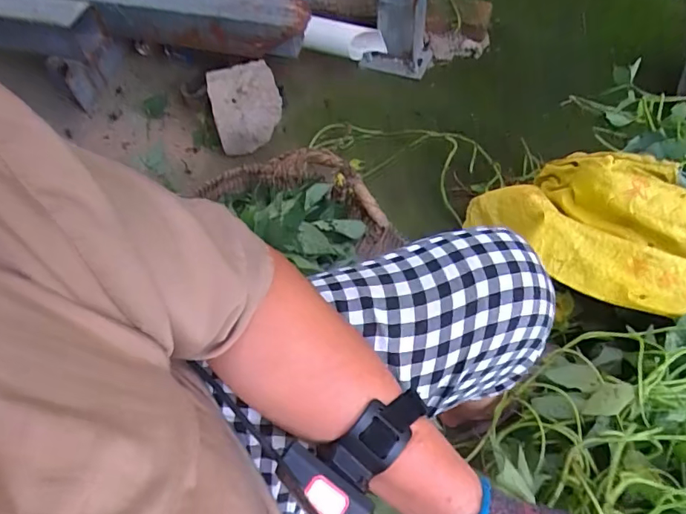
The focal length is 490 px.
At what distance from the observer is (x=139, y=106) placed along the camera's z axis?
1517 mm

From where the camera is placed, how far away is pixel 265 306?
13.00 inches

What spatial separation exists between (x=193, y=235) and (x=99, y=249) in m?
0.081

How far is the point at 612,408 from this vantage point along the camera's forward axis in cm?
62.7

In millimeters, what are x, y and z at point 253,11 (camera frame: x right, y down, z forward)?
(-259, -709, 1410)

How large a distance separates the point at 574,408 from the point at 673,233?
1.017 ft

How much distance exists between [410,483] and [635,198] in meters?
0.623

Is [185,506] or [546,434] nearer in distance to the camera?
[185,506]

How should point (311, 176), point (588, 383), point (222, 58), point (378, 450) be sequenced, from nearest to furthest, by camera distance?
point (378, 450) < point (588, 383) < point (311, 176) < point (222, 58)

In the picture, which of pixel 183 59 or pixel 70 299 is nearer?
pixel 70 299

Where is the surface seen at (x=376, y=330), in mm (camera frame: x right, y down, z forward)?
(27, 60, 394)

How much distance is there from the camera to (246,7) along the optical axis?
143.8 cm

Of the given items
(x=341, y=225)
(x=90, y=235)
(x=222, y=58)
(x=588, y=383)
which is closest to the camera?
(x=90, y=235)

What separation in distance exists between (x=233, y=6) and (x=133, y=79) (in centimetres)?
41.4

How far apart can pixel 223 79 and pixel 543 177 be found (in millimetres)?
860

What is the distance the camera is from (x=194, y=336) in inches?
11.53

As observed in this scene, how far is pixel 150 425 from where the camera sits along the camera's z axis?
229 millimetres

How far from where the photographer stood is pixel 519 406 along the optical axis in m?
0.713

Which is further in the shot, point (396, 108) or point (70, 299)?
point (396, 108)

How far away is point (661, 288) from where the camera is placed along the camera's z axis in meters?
0.713

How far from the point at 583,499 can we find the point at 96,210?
665mm

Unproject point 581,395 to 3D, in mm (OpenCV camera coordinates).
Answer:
(329, 191, 672)

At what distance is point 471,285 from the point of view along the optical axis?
398 millimetres
